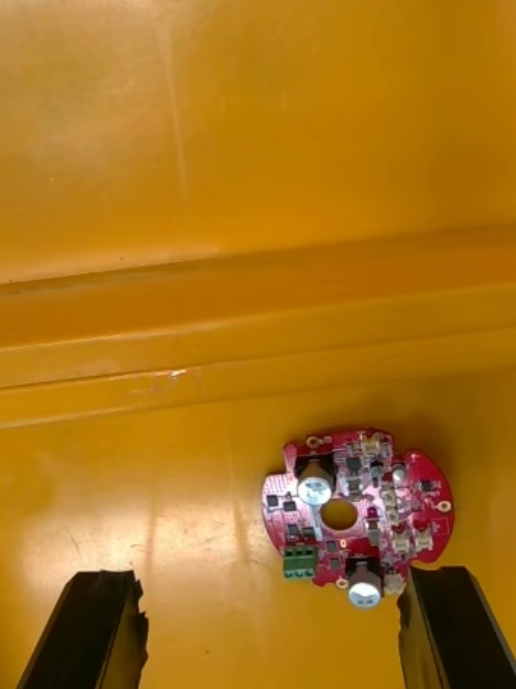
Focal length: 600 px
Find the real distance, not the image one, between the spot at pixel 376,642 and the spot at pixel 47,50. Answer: 0.331 meters
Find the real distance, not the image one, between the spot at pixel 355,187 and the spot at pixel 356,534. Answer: 0.167 meters
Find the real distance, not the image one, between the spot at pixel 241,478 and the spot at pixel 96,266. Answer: 0.121 meters
